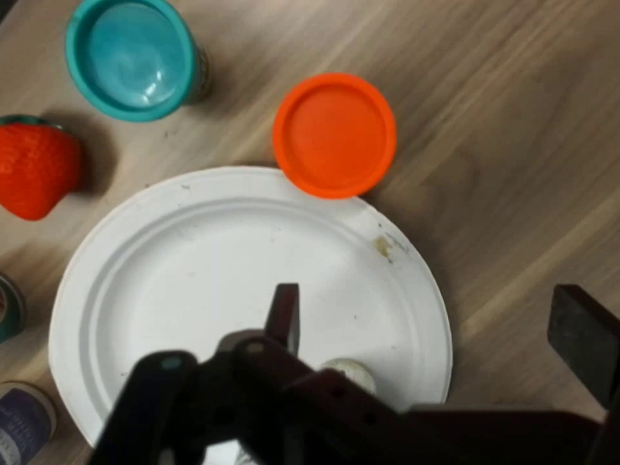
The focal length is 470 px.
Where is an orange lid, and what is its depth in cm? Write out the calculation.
Pixel: (336, 135)
Endpoints: (334, 73), (334, 198)
Size in pixels = 198 − 73 = 125 px
True size ≈ 5.0 cm
Distance = focal length × true size / size in pixels = 470 × 5.0 / 125 = 18.8 cm
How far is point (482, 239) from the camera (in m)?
0.26
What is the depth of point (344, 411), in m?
0.09
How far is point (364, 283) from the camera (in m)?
0.26
